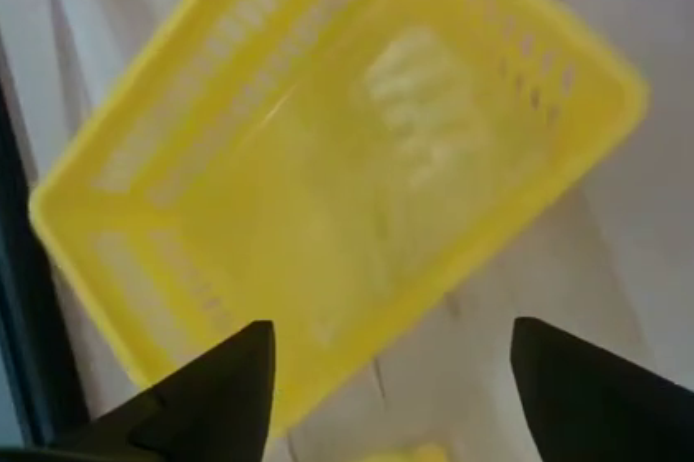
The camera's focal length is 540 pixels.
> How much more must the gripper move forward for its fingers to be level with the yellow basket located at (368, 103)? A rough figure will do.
4 in
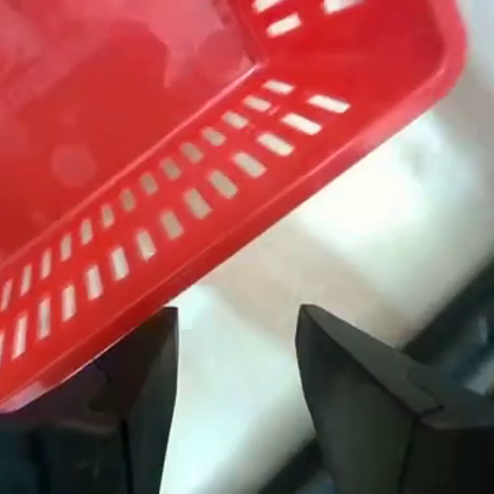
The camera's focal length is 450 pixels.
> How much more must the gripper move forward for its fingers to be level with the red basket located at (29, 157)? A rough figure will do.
1 in
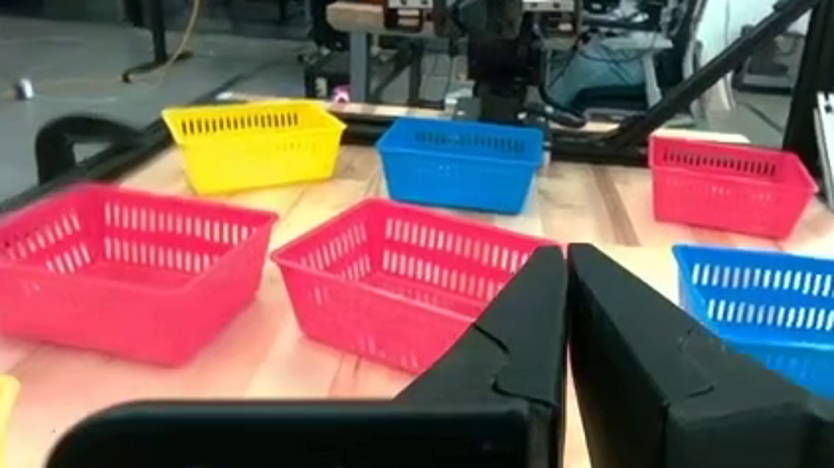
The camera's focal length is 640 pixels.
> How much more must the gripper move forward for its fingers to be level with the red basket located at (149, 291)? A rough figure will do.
8 in
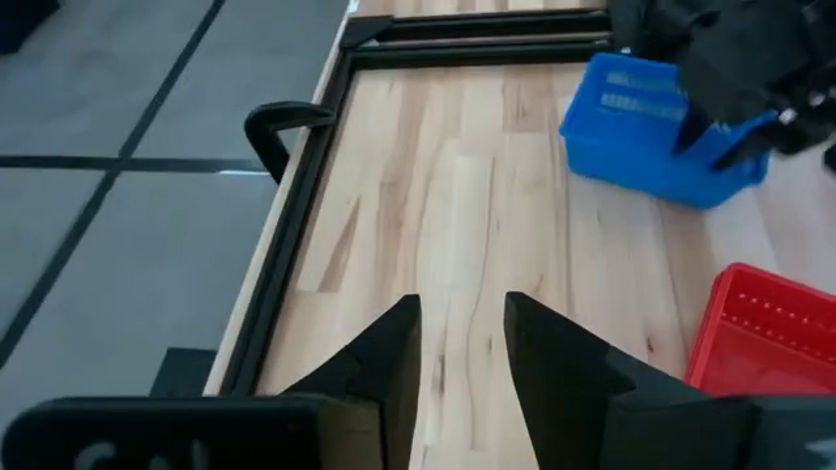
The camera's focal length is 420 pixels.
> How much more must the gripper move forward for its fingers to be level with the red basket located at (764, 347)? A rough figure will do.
6 in
